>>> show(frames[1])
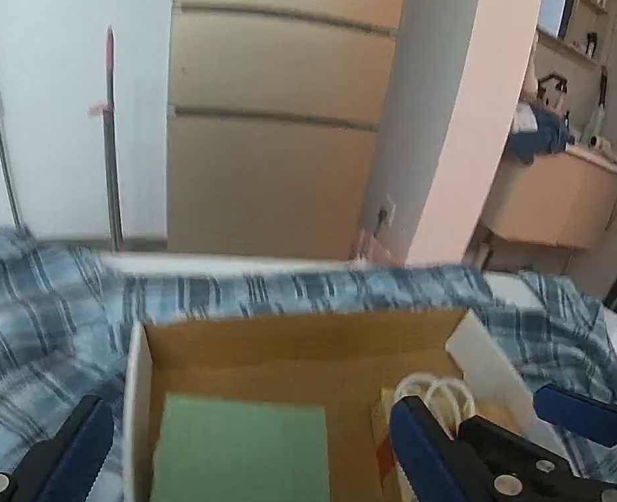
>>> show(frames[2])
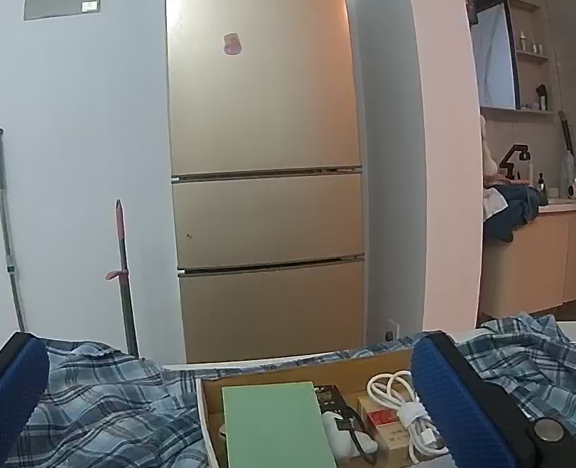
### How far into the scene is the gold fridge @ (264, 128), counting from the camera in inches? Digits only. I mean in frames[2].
44.4

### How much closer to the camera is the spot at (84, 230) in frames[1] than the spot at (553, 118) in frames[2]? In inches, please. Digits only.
18.4

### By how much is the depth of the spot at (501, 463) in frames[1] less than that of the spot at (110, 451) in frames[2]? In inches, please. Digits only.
6.5

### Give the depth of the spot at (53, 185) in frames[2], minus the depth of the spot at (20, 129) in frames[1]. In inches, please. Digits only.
11.7

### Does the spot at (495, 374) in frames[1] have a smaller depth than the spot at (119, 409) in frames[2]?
Yes.

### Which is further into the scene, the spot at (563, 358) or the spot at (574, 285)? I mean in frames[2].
spot at (574, 285)

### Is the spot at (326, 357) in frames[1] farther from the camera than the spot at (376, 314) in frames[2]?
No.

